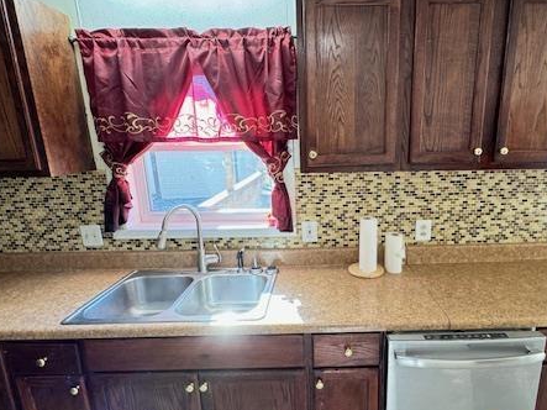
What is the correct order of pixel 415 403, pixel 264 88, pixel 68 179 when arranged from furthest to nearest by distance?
pixel 68 179 → pixel 264 88 → pixel 415 403

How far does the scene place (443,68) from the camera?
4.37 feet

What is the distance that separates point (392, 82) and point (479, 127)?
436mm

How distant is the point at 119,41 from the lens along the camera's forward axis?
1732 mm

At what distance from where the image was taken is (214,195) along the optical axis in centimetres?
200

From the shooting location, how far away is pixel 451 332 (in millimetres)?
1225

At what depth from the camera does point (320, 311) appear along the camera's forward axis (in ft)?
4.47

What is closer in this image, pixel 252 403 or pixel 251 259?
pixel 252 403

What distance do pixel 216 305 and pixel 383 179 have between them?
3.59 feet

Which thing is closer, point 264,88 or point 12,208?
point 264,88

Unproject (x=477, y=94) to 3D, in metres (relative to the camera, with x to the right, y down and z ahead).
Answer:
(0.87, -0.47, 1.33)

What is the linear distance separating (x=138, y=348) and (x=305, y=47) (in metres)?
1.38

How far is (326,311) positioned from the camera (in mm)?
1357

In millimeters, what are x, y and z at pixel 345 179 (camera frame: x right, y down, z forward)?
(386, -132, 1747)

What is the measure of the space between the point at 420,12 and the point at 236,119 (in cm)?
93

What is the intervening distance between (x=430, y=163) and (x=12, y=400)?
2.02 metres

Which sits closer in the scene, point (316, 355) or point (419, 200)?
point (316, 355)

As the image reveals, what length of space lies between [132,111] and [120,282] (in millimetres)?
847

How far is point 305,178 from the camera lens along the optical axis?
5.88 ft

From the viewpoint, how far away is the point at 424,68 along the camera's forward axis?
4.39 ft

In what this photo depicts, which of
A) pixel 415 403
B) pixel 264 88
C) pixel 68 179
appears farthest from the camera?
pixel 68 179

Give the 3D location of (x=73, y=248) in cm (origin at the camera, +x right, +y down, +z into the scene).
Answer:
(-107, 24, 204)

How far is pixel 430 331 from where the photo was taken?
4.08 ft
